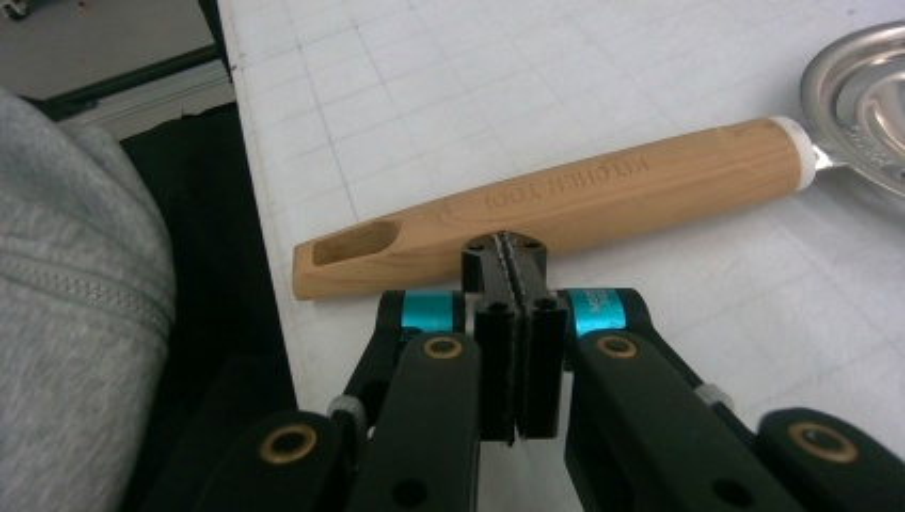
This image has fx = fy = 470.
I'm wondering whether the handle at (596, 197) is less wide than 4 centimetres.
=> yes
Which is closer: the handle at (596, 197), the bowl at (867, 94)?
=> The handle is in front.
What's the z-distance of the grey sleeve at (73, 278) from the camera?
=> About 17.6 centimetres.
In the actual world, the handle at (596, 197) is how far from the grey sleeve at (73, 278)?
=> That's roughly 19.3 centimetres.
